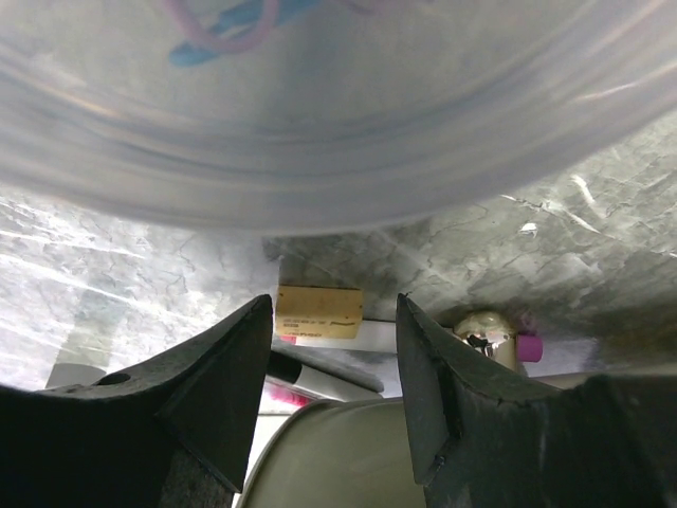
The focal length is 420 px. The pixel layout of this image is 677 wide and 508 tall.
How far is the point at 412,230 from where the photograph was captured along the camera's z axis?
12.7 centimetres

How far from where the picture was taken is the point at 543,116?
9.0 centimetres

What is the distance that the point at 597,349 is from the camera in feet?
0.71

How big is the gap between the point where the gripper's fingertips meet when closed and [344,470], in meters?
0.07

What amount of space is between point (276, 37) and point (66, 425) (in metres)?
0.07

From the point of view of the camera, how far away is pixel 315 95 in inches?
3.39

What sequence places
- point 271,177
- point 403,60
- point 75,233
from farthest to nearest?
1. point 75,233
2. point 271,177
3. point 403,60

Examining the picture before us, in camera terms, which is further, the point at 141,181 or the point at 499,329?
the point at 499,329

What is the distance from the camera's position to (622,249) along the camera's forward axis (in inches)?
5.29

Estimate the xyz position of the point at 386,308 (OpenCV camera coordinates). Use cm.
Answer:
(1.7, 2.4, 17.4)

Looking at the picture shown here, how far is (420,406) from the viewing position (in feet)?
0.31

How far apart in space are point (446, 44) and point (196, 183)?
7.0 cm

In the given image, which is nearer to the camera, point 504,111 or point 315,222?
point 504,111

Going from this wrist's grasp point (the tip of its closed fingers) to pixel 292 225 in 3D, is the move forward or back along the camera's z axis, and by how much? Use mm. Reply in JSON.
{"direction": "back", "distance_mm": 24}

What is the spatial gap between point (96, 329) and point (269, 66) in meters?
0.17

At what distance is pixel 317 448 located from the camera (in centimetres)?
17.4

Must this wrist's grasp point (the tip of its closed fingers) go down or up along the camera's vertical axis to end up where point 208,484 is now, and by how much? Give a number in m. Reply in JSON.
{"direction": "down", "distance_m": 0.029}

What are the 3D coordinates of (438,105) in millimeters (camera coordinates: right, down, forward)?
(19, -31, 88)

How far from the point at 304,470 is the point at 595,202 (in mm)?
141

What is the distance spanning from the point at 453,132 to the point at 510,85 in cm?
1.5

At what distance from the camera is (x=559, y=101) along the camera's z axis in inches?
3.40

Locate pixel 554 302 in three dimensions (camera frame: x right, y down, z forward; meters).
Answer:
(0.085, 0.020, 0.169)

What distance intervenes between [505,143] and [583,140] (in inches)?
0.70

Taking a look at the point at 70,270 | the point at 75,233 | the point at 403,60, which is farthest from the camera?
the point at 70,270

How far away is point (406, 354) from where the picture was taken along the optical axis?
0.379 feet

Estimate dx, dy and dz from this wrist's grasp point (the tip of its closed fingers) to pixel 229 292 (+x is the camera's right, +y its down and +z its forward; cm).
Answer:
(-4.1, -0.3, 1.5)

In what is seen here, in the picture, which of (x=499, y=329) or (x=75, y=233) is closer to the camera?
(x=75, y=233)
